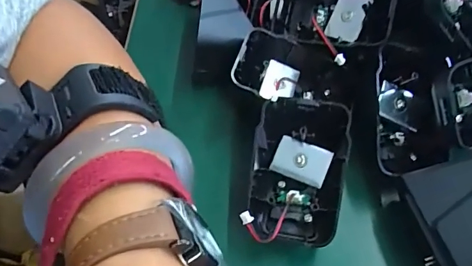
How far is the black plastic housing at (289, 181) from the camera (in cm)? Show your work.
Opposite edges: (299, 97), (273, 240)
Actual size ≈ 7.2 cm
Size in pixels = sqrt((299 - 273)^2 + (240 - 97)^2) = 145 px
Focal length ≈ 420 px
Depth = focal length * actual size / size in pixels = 420 * 7.2 / 145 = 20.9 cm
